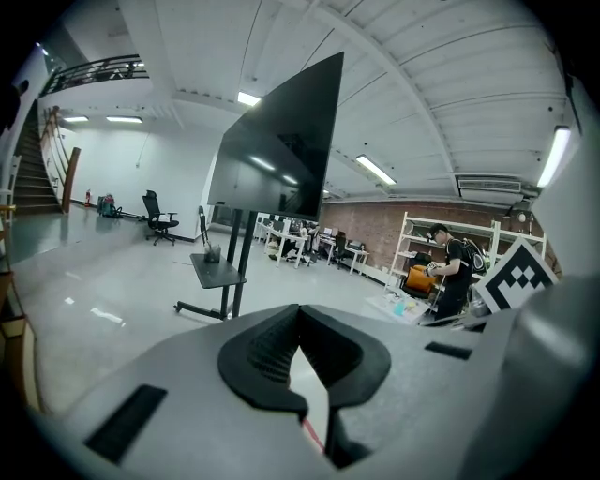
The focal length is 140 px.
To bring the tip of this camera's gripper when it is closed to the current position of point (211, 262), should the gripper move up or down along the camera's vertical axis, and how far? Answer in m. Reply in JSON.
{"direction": "down", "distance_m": 0.101}

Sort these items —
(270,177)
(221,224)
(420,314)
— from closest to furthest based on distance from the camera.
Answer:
(270,177), (420,314), (221,224)

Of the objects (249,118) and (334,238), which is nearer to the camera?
(249,118)

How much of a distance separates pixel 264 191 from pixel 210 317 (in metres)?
1.257

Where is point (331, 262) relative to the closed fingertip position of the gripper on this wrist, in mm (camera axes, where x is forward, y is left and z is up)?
(5102, -1248, -819)

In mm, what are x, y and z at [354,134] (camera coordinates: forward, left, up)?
(2085, -1013, 1873)

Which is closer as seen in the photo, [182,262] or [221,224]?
[182,262]

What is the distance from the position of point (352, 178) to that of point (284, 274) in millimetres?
3433

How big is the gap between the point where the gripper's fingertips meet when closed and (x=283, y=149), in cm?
52.3

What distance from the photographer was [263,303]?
160.1 cm

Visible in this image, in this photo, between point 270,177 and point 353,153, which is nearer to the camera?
point 270,177

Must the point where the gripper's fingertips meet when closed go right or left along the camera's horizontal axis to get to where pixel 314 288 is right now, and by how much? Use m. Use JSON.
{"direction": "right", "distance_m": 0.287}

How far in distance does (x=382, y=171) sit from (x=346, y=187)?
8.469ft

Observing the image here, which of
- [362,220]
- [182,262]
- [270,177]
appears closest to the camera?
[270,177]

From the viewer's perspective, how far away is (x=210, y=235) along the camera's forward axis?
418.1cm

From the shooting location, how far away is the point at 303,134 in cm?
40.4

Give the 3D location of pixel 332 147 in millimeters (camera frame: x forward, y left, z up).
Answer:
(2720, -745, 1998)

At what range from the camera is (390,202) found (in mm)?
3851

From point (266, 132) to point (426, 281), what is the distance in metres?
3.079

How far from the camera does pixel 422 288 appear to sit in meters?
2.005

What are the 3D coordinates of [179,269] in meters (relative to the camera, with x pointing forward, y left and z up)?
(1.659, 1.707, -0.440)

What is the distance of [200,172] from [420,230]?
5569 millimetres

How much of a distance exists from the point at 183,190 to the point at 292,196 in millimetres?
3628

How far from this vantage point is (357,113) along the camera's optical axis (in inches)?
63.07

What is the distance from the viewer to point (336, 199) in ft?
19.006

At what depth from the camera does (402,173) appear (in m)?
2.721

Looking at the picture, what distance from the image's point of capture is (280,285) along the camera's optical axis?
87.72 inches
